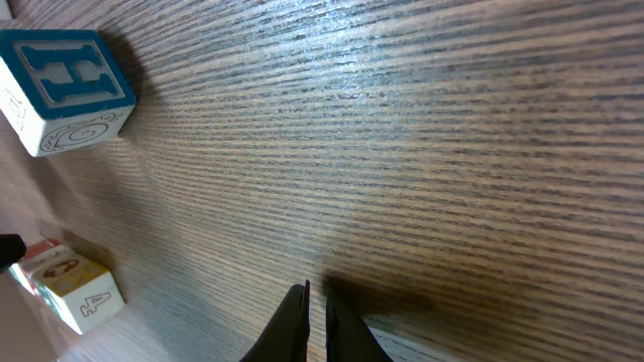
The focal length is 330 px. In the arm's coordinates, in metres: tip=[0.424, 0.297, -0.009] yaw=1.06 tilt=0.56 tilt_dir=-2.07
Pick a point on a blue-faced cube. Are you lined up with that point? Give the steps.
Blue-faced cube: at (67, 102)
Spot straight below the gripper: (326, 290)
Error right in the image ≈ -0.083 m
Error up in the image ≈ 0.051 m
Image right, in the arm's axes = (cos(yaw), sin(yaw)) = (cos(1.06), sin(1.06)) = (0.489, 0.872)
Image up, in the arm's axes = (-sin(yaw), cos(yaw)) = (-0.872, 0.489)
Move = error right × image right + error up × image up = -0.083 × (0.489, 0.872) + 0.051 × (-0.872, 0.489) = (-0.085, -0.047) m
New position = tip + move = (0.424, 0.297) + (-0.085, -0.047) = (0.339, 0.250) m
Distance to move = √((-0.085)² + (-0.047)²) = 0.097 m
Lined up (within 0.02 m)? 0.097 ≥ 0.02, so no
